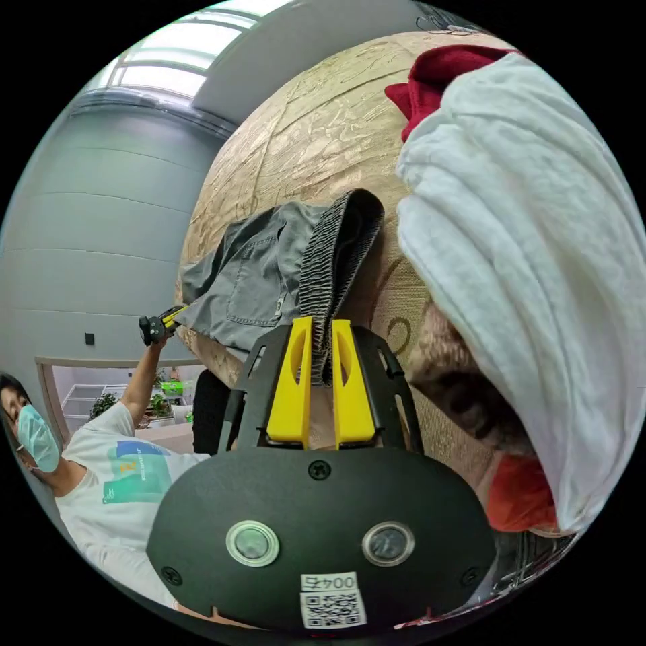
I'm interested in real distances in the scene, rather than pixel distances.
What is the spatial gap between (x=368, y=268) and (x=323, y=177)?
27.3 cm

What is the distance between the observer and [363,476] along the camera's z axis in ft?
0.144

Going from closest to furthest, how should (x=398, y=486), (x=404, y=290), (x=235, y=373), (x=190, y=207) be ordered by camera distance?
(x=398, y=486) < (x=404, y=290) < (x=235, y=373) < (x=190, y=207)

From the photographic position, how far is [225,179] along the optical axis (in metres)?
0.827

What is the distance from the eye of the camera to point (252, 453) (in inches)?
1.93

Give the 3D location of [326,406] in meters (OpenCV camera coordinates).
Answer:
(0.003, 0.136, 0.313)

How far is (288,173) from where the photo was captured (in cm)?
43.6

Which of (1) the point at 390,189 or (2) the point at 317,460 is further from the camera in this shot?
(1) the point at 390,189

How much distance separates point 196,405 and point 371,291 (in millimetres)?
845

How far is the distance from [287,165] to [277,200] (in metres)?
0.136

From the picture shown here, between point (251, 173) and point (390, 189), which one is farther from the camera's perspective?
point (251, 173)

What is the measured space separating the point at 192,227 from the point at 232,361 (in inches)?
54.52

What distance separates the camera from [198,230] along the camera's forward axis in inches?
40.76

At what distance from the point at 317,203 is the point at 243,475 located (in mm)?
448

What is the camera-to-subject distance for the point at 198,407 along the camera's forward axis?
0.673 m

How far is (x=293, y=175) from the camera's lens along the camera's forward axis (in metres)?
0.423

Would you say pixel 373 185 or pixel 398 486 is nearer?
pixel 398 486

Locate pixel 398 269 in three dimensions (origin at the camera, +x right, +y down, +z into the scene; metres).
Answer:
(0.106, -0.084, 0.250)

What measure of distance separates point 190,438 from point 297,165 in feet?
10.647

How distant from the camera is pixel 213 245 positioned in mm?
768

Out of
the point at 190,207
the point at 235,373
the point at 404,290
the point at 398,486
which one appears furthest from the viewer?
the point at 190,207

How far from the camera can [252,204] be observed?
539 millimetres

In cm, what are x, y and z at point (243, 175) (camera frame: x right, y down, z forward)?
(-37.2, -69.6, 65.0)
